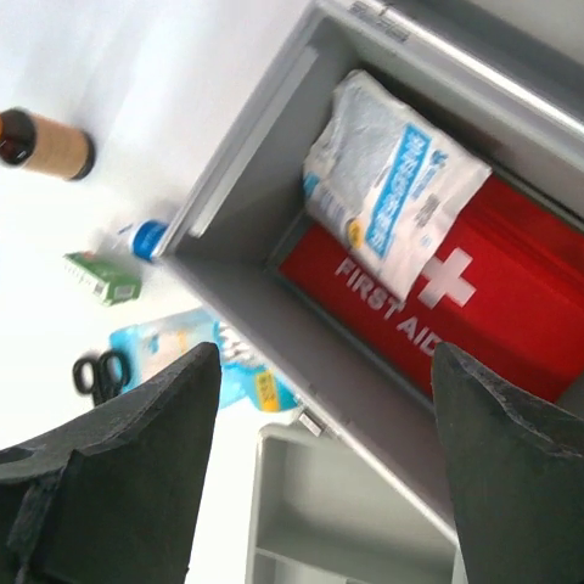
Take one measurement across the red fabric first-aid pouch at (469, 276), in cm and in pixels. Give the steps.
Actual size ~ 12.5 cm
Endpoints: (395, 366), (531, 202)
Apparent size = sqrt((531 - 395)**2 + (366 - 202)**2) = 213 px
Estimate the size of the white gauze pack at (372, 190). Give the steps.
Actual size ~ 8.6 cm
Endpoints: (336, 237), (426, 121)
Apparent size = sqrt((426 - 336)**2 + (237 - 121)**2) = 147 px
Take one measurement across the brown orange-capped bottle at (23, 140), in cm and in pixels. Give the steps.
Actual size ~ 4.1 cm
Endpoints: (15, 166), (32, 115)
Apparent size = sqrt((32 - 15)**2 + (166 - 115)**2) = 54 px
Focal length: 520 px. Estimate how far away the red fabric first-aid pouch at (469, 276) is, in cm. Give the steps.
Distance from the camera = focal length * actual size / apparent size = 520 * 12.5 / 213 = 30.5 cm
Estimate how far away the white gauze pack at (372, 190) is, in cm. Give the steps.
Distance from the camera = focal length * actual size / apparent size = 520 * 8.6 / 147 = 30.4 cm
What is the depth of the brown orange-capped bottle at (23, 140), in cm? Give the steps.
Distance from the camera = focal length * actual size / apparent size = 520 * 4.1 / 54 = 39.5 cm
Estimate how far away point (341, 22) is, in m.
0.25
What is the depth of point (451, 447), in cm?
12.4
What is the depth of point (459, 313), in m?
0.30
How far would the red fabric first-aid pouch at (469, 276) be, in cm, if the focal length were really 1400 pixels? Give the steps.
Distance from the camera = focal length * actual size / apparent size = 1400 * 12.5 / 213 = 82.2 cm
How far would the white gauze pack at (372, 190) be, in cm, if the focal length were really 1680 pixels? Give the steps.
Distance from the camera = focal length * actual size / apparent size = 1680 * 8.6 / 147 = 98.3 cm
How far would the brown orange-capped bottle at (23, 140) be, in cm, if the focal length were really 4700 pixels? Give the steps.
Distance from the camera = focal length * actual size / apparent size = 4700 * 4.1 / 54 = 356.9 cm
